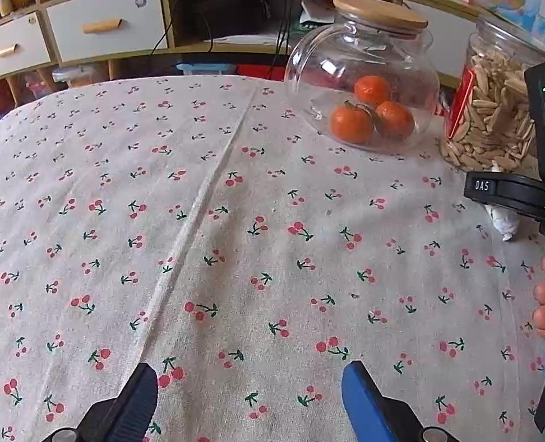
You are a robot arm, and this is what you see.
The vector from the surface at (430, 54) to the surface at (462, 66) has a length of 9.1cm.
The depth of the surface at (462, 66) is 71.4cm.
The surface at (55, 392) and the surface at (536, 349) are 32.1cm apart.
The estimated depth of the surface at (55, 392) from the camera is 15.1cm.
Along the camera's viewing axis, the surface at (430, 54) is 71.4cm out.
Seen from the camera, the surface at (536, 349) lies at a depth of 18.2cm.
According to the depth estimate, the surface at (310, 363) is 17.8cm from the camera.
